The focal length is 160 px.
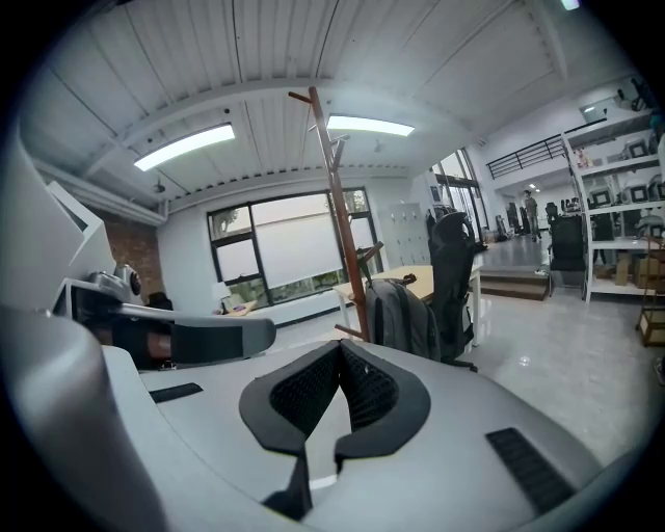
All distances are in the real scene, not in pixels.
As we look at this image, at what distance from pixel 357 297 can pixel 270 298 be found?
2.728 meters

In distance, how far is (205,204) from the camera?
2149 millimetres

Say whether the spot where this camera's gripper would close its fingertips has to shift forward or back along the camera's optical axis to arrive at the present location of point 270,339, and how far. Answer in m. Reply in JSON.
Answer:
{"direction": "back", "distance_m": 0.020}

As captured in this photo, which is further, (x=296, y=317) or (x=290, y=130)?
(x=296, y=317)

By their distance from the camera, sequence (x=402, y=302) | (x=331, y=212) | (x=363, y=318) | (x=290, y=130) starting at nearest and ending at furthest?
(x=402, y=302)
(x=363, y=318)
(x=290, y=130)
(x=331, y=212)

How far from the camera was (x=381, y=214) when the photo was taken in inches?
111.85

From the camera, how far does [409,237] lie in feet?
8.881

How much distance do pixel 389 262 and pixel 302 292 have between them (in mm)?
1775

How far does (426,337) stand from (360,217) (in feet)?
10.361

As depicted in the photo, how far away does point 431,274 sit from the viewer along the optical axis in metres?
1.048

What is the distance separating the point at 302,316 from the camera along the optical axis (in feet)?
8.863

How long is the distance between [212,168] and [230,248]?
4.514 feet

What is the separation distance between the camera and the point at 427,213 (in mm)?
3086

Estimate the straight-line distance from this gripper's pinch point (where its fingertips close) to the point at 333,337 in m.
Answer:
1.986

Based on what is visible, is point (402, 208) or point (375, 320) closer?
point (375, 320)

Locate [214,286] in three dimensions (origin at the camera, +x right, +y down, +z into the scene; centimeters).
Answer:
(-129.1, 22.5, 136.1)

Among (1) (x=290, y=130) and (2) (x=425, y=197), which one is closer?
(1) (x=290, y=130)

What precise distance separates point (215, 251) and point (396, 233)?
325.4cm

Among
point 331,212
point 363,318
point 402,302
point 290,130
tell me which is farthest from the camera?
point 331,212

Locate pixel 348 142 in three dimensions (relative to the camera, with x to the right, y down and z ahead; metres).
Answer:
(0.131, -1.825, 2.008)

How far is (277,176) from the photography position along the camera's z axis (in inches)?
93.15

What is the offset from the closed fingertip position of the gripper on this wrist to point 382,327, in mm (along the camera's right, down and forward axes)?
(90, 70, 180)

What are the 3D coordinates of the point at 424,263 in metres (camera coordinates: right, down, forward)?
(1.620, -0.021, 2.797)

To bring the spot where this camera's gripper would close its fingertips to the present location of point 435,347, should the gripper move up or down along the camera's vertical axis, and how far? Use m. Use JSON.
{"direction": "down", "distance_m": 0.113}

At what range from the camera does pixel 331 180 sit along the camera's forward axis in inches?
14.66

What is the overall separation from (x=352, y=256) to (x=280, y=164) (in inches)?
100.93

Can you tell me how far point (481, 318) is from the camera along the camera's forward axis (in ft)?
4.259
